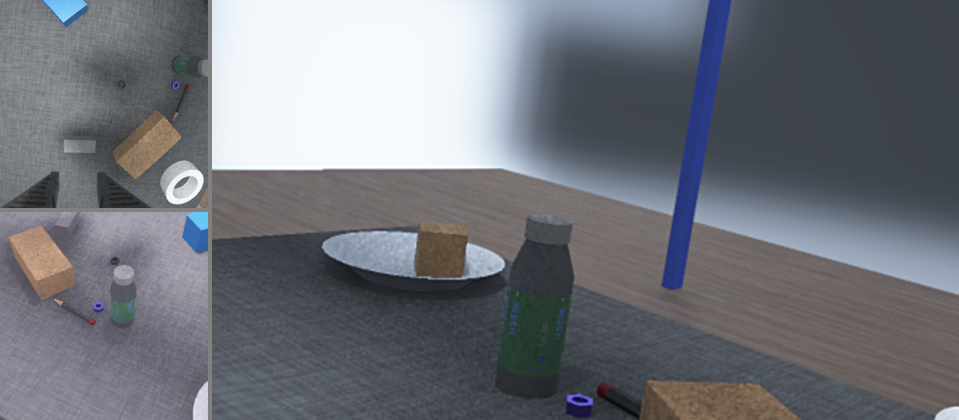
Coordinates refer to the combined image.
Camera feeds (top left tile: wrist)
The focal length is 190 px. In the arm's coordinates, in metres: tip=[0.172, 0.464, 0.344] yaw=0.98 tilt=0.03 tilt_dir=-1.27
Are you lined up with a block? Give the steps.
Block: at (79, 143)
Going straight down, the gripper lands at: (81, 100)
Offset right in the image ~ -0.003 m
Offset up in the image ~ -0.091 m
Image right, in the arm's axes = (cos(yaw), sin(yaw)) = (cos(0.98), sin(0.98)) = (0.557, 0.830)
Image up, in the arm's axes = (-sin(yaw), cos(yaw)) = (-0.830, 0.557)
Move = offset right * image right + offset up * image up = -0.003 * (0.557, 0.830) + (-0.091) * (-0.830, 0.557) = (0.074, -0.053) m
Goal = tip + move = (0.172, 0.464) + (0.074, -0.053) = (0.246, 0.411) m
Length of the move = sqrt(0.074**2 + (-0.053)**2) = 0.091 m
Lined up (within 0.02 m)? 0.091 >= 0.02, so no
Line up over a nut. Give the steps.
Nut: at (124, 86)
Going straight down, the gripper lands at: (81, 100)
Offset right in the image ~ 0.089 m
Offset up in the image ~ 0.037 m
Image right, in the arm's axes = (cos(yaw), sin(yaw)) = (cos(0.98), sin(0.98)) = (0.557, 0.830)
Image up, in the arm's axes = (-sin(yaw), cos(yaw)) = (-0.830, 0.557)
Move = offset right * image right + offset up * image up = 0.089 * (0.557, 0.830) + 0.037 * (-0.830, 0.557) = (0.019, 0.094) m
Goal = tip + move = (0.172, 0.464) + (0.019, 0.094) = (0.191, 0.558) m
Length of the move = sqrt(0.019**2 + 0.094**2) = 0.096 m
Lined up already (within 0.02 m)? 0.096 >= 0.02, so no
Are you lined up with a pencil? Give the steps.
Pencil: at (181, 100)
Going straight down, the gripper lands at: (81, 100)
Offset right in the image ~ 0.229 m
Offset up in the image ~ 0.012 m
Image right, in the arm's axes = (cos(yaw), sin(yaw)) = (cos(0.98), sin(0.98)) = (0.557, 0.830)
Image up, in the arm's axes = (-sin(yaw), cos(yaw)) = (-0.830, 0.557)
Move = offset right * image right + offset up * image up = 0.229 * (0.557, 0.830) + 0.012 * (-0.830, 0.557) = (0.118, 0.197) m
Goal = tip + move = (0.172, 0.464) + (0.118, 0.197) = (0.290, 0.661) m
Length of the move = sqrt(0.118**2 + 0.197**2) = 0.230 m
Lined up (within 0.02 m)? 0.230 >= 0.02, so no
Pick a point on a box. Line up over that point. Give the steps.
Box: at (146, 144)
Going straight down, the gripper lands at: (81, 100)
Offset right in the image ~ 0.139 m
Offset up in the image ~ -0.078 m
Image right, in the arm's axes = (cos(yaw), sin(yaw)) = (cos(0.98), sin(0.98)) = (0.557, 0.830)
Image up, in the arm's axes = (-sin(yaw), cos(yaw)) = (-0.830, 0.557)
Move = offset right * image right + offset up * image up = 0.139 * (0.557, 0.830) + (-0.078) * (-0.830, 0.557) = (0.142, 0.072) m
Goal = tip + move = (0.172, 0.464) + (0.142, 0.072) = (0.314, 0.536) m
Length of the move = sqrt(0.142**2 + 0.072**2) = 0.159 m
Lined up already (within 0.02 m)? 0.159 >= 0.02, so no
